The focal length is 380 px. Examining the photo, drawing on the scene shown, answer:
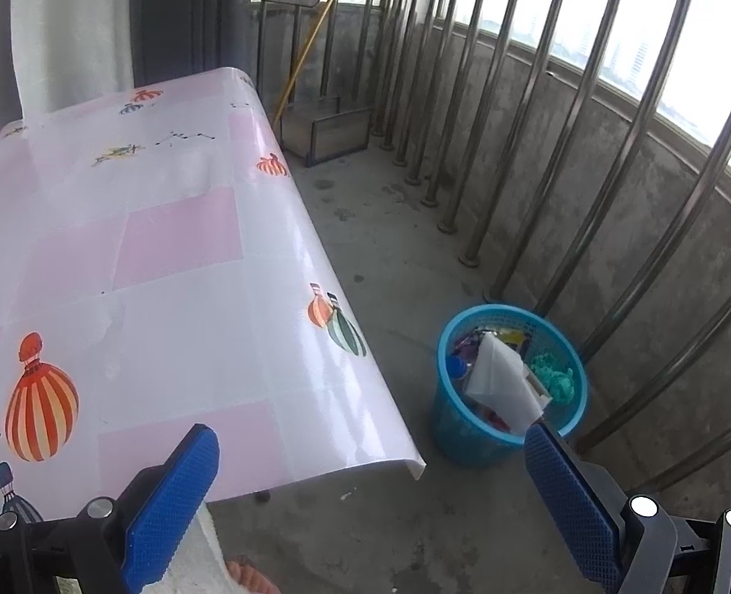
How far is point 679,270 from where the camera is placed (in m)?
0.53

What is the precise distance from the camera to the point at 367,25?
1.44 metres

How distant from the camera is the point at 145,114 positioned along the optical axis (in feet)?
1.48

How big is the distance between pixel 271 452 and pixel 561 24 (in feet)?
3.02

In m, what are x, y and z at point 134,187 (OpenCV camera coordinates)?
(-0.222, -0.109, 0.304)

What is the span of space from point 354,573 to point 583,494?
1.925ft

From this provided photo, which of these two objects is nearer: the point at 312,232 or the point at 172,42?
the point at 312,232

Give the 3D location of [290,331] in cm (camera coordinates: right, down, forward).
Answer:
(-4.3, 1.9, 21.0)

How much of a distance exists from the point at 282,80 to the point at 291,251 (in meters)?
1.63

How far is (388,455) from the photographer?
0.17 metres

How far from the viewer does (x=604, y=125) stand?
2.065 feet

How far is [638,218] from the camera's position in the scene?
1.997 feet

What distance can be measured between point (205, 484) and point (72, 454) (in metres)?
0.12

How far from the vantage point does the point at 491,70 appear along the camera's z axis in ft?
2.63

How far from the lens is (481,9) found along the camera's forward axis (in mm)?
781

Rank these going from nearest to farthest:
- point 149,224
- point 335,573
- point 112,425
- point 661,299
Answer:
point 112,425 → point 149,224 → point 335,573 → point 661,299

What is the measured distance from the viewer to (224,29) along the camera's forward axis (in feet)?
2.78

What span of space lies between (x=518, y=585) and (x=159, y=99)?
104.5 centimetres

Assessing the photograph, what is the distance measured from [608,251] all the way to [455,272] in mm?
436

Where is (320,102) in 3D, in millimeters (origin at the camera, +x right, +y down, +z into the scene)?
(-193, -827, 1443)

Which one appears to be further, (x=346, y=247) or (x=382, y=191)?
(x=382, y=191)

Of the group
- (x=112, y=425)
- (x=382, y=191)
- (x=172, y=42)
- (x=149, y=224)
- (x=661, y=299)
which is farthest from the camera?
(x=382, y=191)

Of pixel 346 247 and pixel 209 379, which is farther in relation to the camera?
pixel 346 247
